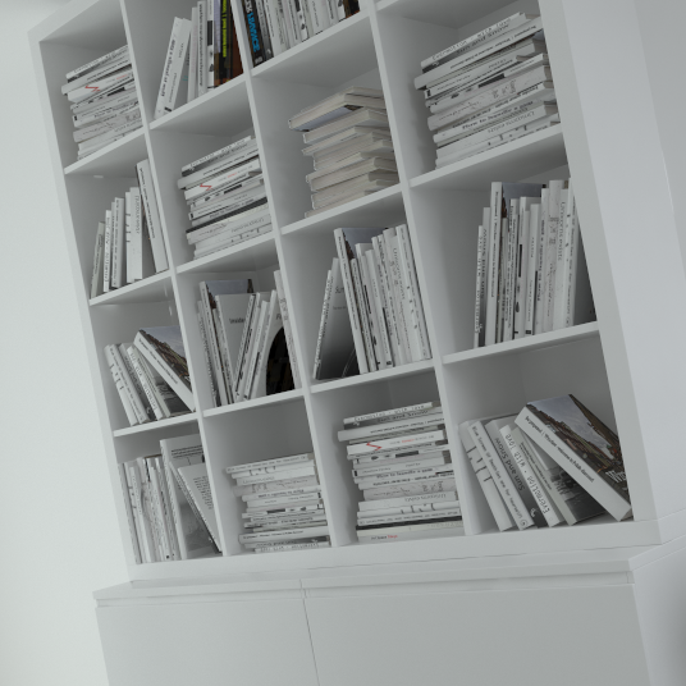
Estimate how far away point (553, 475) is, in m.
2.26
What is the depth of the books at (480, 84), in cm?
233.4
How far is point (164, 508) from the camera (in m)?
3.16
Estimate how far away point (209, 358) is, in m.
3.00
